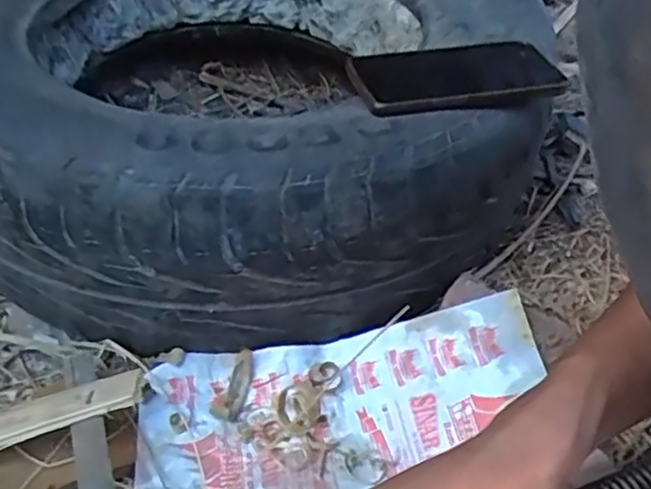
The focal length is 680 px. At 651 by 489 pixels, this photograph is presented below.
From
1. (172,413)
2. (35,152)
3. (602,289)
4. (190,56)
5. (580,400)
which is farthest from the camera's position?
(190,56)

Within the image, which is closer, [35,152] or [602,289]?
[35,152]

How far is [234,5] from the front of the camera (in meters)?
0.848

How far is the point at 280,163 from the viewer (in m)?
0.452

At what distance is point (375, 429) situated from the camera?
507mm

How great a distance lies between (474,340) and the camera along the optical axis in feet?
1.750

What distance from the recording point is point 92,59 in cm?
79.7

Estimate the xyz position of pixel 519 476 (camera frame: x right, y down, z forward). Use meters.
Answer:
(0.083, 0.100, 0.289)

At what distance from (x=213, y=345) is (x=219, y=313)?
0.130 feet

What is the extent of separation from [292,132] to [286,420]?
208 mm

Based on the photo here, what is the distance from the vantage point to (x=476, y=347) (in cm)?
53.2

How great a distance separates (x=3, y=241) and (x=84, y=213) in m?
0.089

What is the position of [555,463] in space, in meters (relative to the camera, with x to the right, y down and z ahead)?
(0.100, 0.095, 0.294)

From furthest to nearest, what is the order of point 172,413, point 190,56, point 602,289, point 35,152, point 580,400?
point 190,56
point 602,289
point 172,413
point 35,152
point 580,400

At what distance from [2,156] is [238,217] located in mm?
166

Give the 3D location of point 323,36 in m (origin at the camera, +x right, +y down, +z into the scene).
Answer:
(-0.003, -0.258, 0.856)

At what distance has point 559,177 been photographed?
750 millimetres

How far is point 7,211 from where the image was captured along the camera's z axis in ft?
1.554

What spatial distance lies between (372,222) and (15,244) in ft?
0.850

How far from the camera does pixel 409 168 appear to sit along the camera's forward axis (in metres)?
0.468

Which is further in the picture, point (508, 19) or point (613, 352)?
point (508, 19)

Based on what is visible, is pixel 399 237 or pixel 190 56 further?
pixel 190 56

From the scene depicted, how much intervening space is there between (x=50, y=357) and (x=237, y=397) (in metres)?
0.176
